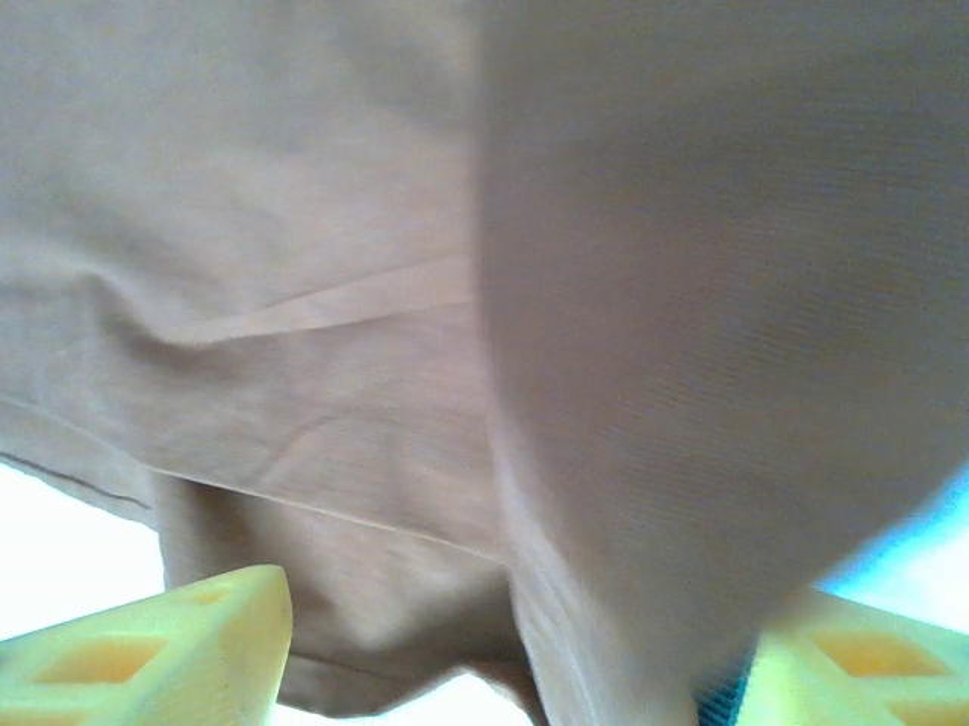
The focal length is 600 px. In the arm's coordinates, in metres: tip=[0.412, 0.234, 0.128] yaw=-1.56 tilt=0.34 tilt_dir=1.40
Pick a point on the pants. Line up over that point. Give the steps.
Pants: at (682, 378)
Spot straight below the gripper: (578, 401)
Offset right in the picture ~ 0.026 m
Offset up in the picture ~ 0.007 m
Picture right, in the arm's axes = (cos(yaw), sin(yaw)) = (cos(-1.56), sin(-1.56)) = (0.011, -1.000)
Picture up, in the arm's axes = (-sin(yaw), cos(yaw)) = (1.000, 0.011)
Move = offset right * picture right + offset up * picture up = 0.026 * (0.011, -1.000) + 0.007 * (1.000, 0.011) = (0.007, -0.026) m
New position = tip + move = (0.412, 0.234) + (0.007, -0.026) = (0.419, 0.208) m
Distance to move = sqrt(0.007**2 + (-0.026)**2) = 0.027 m
Lined up before moving (within 0.02 m)? 0.027 >= 0.02, so no
